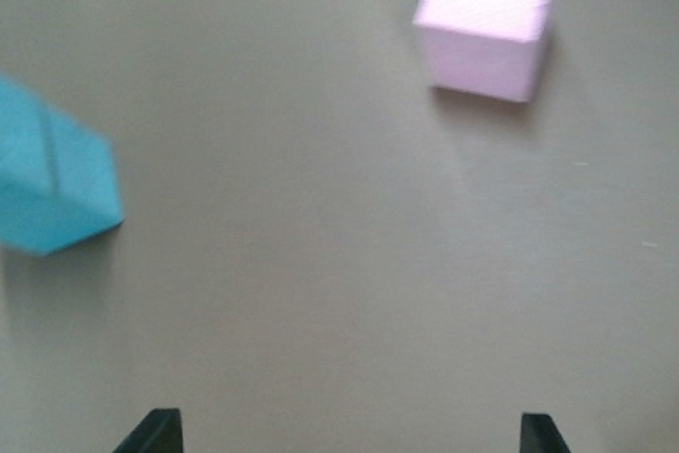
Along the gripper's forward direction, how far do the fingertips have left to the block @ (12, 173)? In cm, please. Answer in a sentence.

Along the tool axis, the block @ (12, 173) sits beyond the tool tip by 13.6 centimeters.

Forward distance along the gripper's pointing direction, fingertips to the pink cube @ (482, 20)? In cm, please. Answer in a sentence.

The along-axis distance from the fingertips to the pink cube @ (482, 20) works out to 14.4 centimeters.

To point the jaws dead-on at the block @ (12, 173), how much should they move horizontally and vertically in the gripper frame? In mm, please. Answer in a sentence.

The gripper should go 182 millimeters to the left and 67 millimeters up.

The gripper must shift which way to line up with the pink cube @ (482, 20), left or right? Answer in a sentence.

In this image, the pink cube @ (482, 20) sits on the gripper's right.

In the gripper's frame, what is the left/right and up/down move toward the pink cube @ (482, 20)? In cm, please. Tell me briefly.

It's 5.6 centimeters to the right and 14.3 centimeters up.

